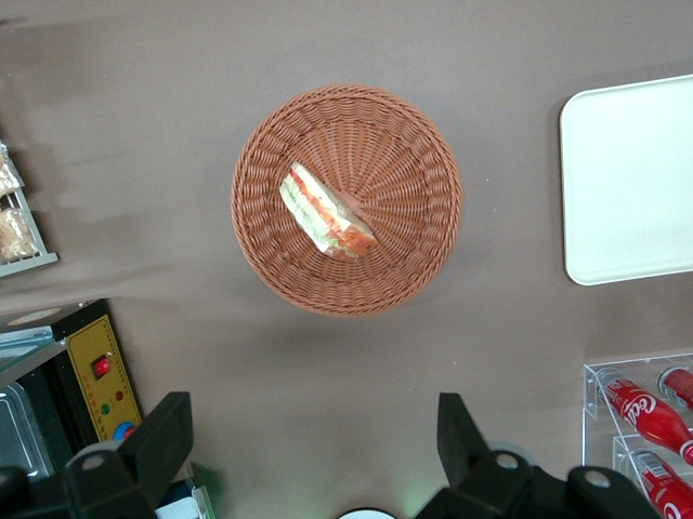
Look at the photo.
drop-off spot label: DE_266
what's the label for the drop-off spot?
the drop-off spot is labelled DE_266.
How far do you reckon the basket near <422, 162> is from the sandwich near <325, 211>?
0.159 metres.
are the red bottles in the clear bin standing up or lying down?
lying down
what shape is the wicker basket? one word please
round
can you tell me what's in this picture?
a wrapped sandwich sits in a woven basket on a grey surface, with a white tray, red cola bottles in a clear bin, a black and yellow appliance and black gripper parts around the edges.
